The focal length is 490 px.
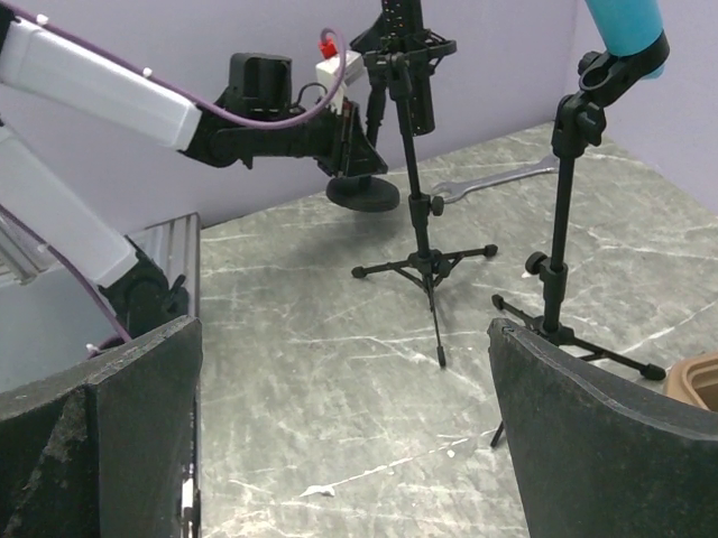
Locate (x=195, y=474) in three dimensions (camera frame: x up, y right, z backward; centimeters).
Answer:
(-21.8, -17.3, -51.6)

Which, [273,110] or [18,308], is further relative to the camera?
[18,308]

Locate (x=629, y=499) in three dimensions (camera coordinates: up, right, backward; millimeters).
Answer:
(-33, 39, -70)

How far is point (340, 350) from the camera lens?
1.961 ft

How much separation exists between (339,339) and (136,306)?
241 mm

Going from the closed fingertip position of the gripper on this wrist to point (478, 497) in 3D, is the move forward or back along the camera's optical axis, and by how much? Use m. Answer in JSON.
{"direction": "forward", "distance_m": 0.296}

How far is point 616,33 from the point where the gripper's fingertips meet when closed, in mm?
261

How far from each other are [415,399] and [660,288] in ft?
1.05

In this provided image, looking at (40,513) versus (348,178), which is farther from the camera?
(348,178)

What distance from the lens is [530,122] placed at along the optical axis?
0.92m

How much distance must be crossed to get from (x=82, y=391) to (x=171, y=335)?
3.8 cm

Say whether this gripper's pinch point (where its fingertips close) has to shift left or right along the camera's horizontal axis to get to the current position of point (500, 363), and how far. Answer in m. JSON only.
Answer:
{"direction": "right", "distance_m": 0.044}

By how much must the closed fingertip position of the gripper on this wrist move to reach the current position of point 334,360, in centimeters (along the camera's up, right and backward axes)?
(-9.2, -2.4, -43.9)

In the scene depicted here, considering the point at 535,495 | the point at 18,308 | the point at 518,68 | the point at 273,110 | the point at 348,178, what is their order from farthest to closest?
the point at 518,68
the point at 18,308
the point at 348,178
the point at 273,110
the point at 535,495

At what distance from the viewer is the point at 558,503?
3.75 inches

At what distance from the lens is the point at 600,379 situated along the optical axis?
9.4cm

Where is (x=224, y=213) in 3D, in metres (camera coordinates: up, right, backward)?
(0.102, -0.246, -0.894)

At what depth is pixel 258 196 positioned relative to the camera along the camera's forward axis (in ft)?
2.91

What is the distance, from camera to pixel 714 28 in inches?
22.43

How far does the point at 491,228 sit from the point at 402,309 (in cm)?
19.3

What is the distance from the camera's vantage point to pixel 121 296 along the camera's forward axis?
0.55 metres

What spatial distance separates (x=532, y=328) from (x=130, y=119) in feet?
1.50

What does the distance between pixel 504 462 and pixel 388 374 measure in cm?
15.6

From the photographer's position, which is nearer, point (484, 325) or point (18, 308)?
point (484, 325)

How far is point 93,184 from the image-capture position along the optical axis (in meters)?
0.80

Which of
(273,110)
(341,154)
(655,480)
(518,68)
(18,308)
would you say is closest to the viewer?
(655,480)

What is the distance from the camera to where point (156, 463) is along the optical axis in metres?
0.12
